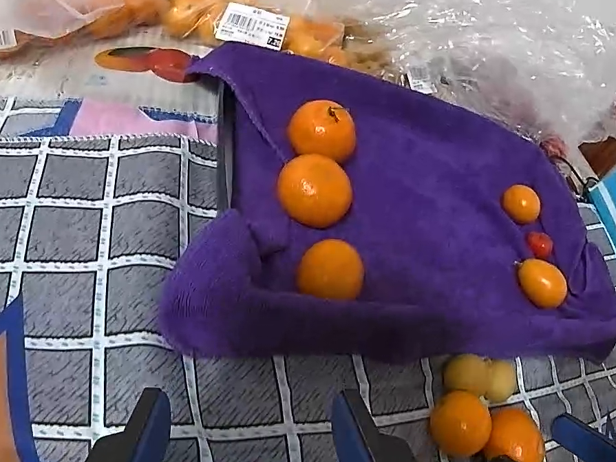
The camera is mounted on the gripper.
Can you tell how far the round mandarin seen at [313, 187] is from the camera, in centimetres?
21.1
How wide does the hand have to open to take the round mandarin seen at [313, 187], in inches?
1.6
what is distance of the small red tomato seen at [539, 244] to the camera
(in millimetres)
274
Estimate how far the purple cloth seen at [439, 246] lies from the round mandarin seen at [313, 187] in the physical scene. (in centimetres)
10.5
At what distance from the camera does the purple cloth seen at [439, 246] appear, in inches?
10.1
